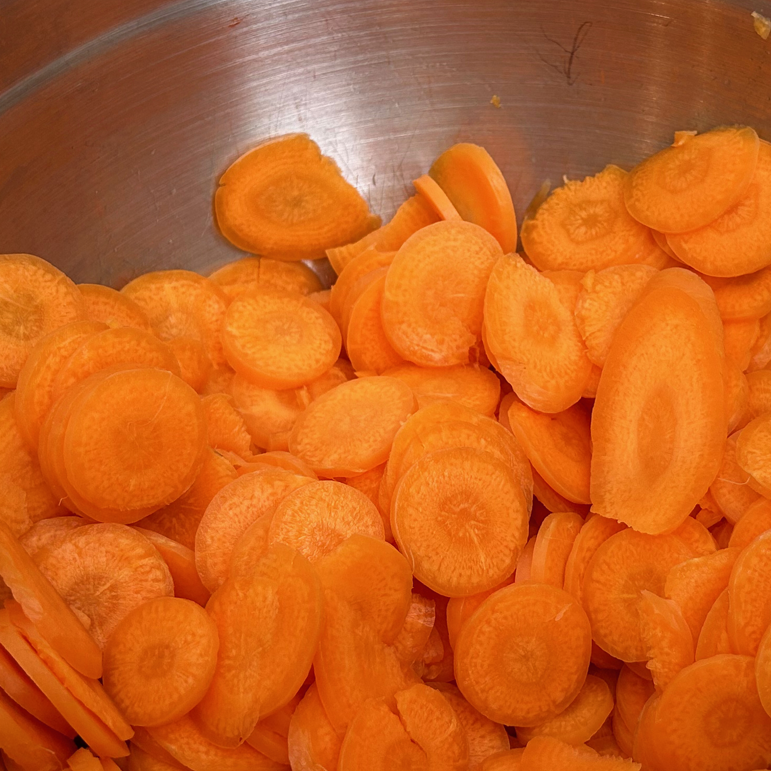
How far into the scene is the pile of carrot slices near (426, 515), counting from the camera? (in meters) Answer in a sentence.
From the viewpoint of this photo, the pile of carrot slices near (426, 515) is 0.373 metres away.
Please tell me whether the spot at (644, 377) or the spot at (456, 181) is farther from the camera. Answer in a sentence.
Between the spot at (644, 377) and the spot at (456, 181), the more distant from the lens is the spot at (456, 181).
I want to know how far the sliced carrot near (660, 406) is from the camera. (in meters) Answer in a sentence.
The sliced carrot near (660, 406) sits 0.380 metres from the camera.
